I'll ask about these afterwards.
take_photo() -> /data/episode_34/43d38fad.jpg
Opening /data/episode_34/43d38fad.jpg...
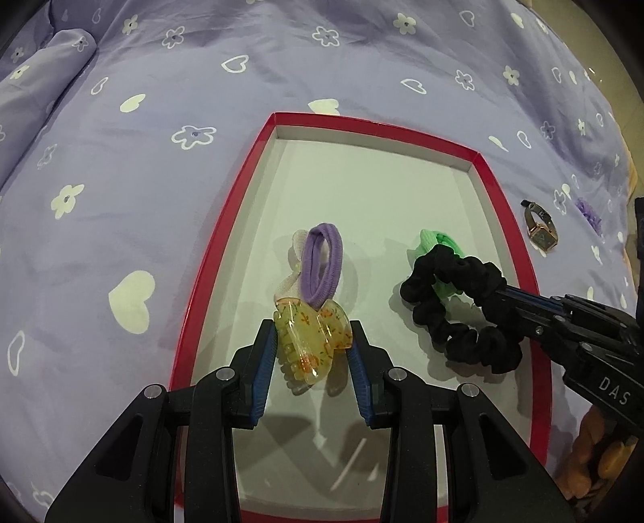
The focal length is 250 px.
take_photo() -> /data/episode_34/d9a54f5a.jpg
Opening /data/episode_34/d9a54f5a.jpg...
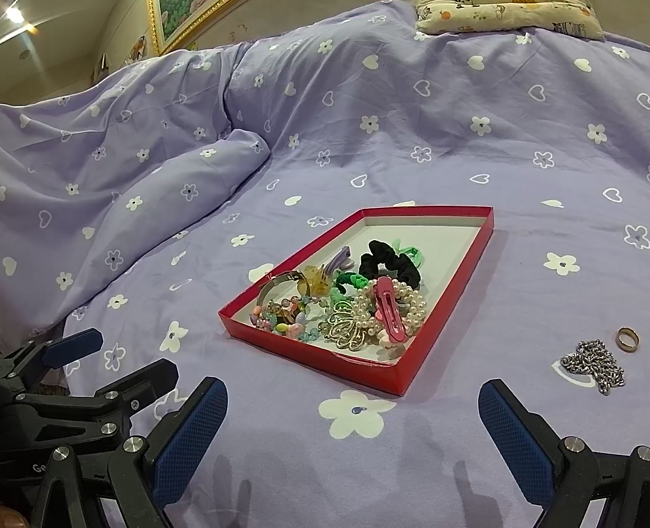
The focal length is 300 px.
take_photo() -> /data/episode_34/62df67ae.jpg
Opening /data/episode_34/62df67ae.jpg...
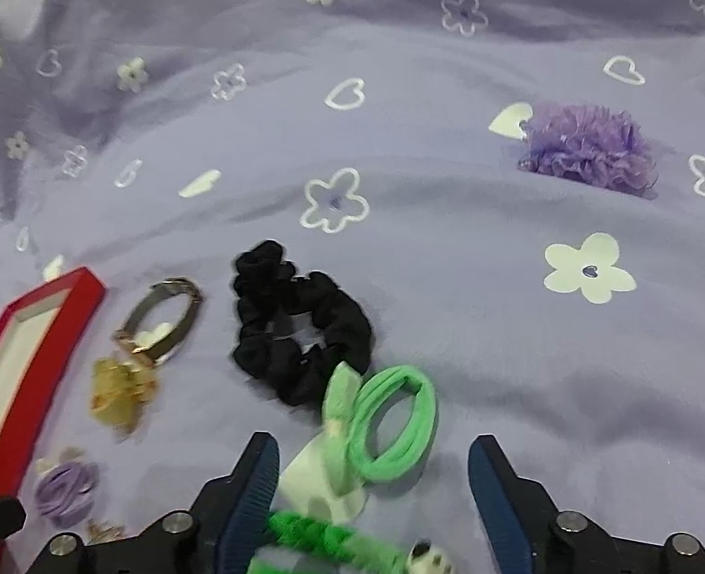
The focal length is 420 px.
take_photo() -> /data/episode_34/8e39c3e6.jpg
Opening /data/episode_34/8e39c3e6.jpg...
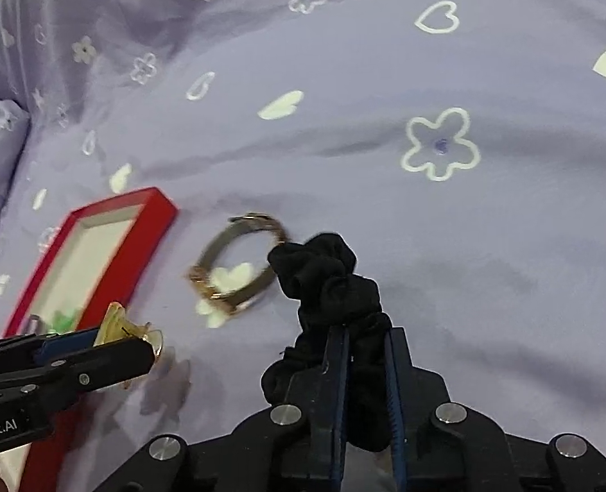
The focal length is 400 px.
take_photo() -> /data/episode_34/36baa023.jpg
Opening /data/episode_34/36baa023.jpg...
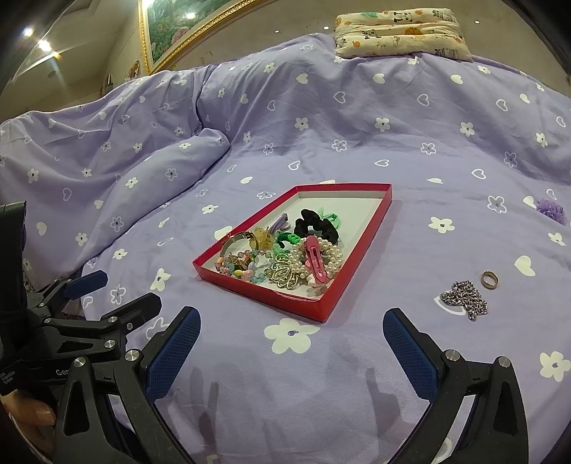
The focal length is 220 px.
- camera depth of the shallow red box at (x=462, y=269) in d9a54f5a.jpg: 9.8 in
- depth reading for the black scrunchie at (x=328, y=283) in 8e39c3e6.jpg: 5.4 in
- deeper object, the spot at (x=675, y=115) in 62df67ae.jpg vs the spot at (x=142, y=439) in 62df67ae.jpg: The spot at (x=675, y=115) in 62df67ae.jpg
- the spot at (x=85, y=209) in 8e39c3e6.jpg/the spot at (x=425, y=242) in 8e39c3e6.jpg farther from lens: The spot at (x=85, y=209) in 8e39c3e6.jpg
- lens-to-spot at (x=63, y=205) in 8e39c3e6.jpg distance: 18.4 in
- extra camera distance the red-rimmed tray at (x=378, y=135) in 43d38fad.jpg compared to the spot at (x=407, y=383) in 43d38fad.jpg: 5.2 in
